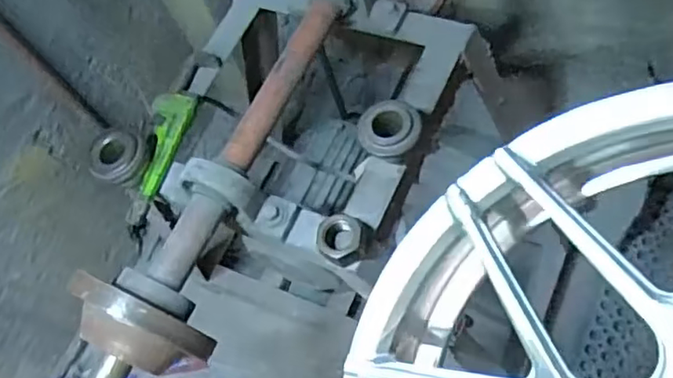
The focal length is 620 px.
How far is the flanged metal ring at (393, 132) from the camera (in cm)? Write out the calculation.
Endpoints: (356, 127), (422, 127)
True size ≈ 7.7 cm
Size in the image = 422 - 356 = 66 px
Distance = focal length * true size / size in the image = 620 * 7.7 / 66 = 72.3 cm
